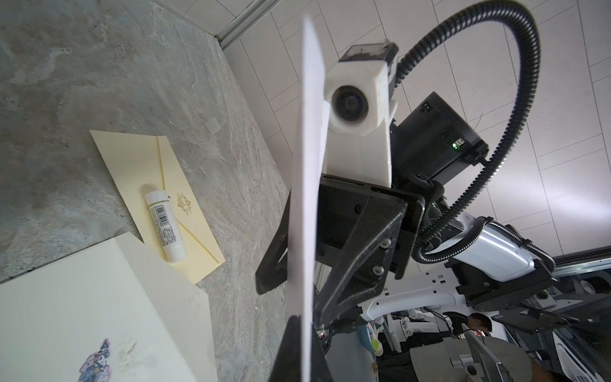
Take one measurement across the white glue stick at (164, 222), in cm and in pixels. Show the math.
Physical size ≈ 9.5 cm
Edges: (154, 191), (178, 261)
Size in the image = √((178 - 154)² + (261 - 191)²) = 74 px
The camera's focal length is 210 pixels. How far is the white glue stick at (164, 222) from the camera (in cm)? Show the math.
Depth = focal length × physical size / size in the image = 210 × 9.5 / 74 = 27.0 cm
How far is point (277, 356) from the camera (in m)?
0.070
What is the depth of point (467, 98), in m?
0.592
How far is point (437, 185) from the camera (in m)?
0.195
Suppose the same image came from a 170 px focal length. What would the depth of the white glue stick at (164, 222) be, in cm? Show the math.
Depth = focal length × physical size / size in the image = 170 × 9.5 / 74 = 21.8 cm
